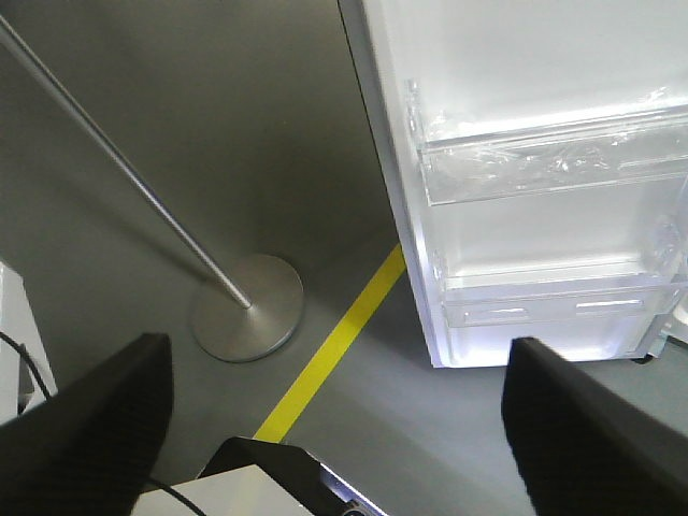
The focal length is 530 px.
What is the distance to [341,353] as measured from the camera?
1.18m

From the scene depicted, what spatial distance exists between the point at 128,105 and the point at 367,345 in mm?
1356

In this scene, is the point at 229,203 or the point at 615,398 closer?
the point at 615,398

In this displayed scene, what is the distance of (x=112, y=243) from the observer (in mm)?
1565

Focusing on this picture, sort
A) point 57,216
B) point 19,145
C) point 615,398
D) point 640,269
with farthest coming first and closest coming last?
point 19,145 > point 57,216 > point 640,269 > point 615,398

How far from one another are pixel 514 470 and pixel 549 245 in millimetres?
503

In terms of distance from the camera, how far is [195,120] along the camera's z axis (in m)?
1.77

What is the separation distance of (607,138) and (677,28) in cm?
9.7

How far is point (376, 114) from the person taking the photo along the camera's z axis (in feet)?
1.58

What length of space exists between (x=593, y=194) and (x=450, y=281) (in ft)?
0.68

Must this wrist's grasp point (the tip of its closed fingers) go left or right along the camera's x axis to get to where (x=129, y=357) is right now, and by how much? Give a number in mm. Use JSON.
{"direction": "left", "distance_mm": 42}

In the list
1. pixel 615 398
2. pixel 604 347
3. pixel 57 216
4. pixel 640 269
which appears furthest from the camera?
pixel 57 216

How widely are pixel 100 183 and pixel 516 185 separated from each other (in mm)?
1594

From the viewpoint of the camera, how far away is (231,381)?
1.22m

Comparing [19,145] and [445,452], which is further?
[19,145]

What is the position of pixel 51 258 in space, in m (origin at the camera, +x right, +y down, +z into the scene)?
(-0.887, 0.046, 1.610)

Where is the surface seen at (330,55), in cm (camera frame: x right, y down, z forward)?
(-4.7, -62.3, 175.3)

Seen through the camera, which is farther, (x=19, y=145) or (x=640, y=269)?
(x=19, y=145)

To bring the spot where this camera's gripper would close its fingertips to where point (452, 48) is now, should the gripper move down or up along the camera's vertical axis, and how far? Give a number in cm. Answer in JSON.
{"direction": "up", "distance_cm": 19.0}

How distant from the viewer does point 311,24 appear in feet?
6.17

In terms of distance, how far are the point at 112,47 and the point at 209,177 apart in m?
1.03

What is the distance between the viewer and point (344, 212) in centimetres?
137.7

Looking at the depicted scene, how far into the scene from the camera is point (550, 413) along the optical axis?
0.10 metres

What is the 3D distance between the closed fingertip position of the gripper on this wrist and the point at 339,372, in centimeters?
106.4

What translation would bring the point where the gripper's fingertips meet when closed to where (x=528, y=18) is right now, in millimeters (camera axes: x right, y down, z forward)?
(143, -206, 296)

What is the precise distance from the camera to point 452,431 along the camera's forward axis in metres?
1.03

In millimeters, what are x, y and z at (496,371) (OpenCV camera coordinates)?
(302, 256, 1061)
